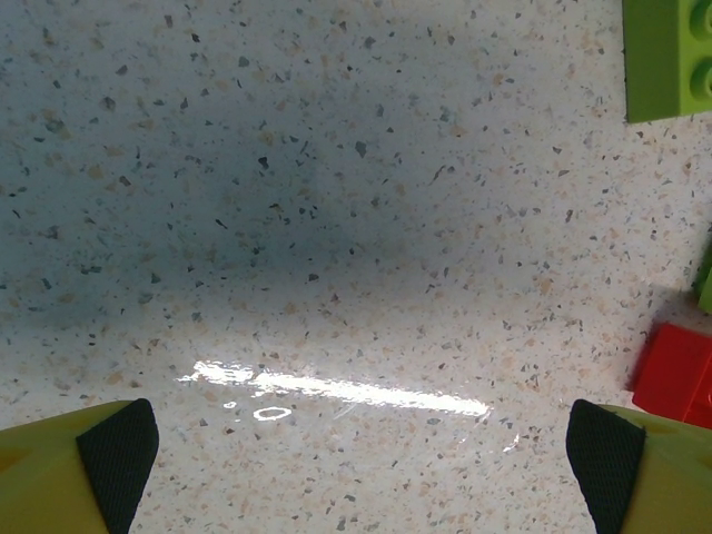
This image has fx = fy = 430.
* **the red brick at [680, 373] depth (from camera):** 14.3 centimetres.
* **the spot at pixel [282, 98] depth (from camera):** 11.8 centimetres.
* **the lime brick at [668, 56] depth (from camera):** 12.2 centimetres.
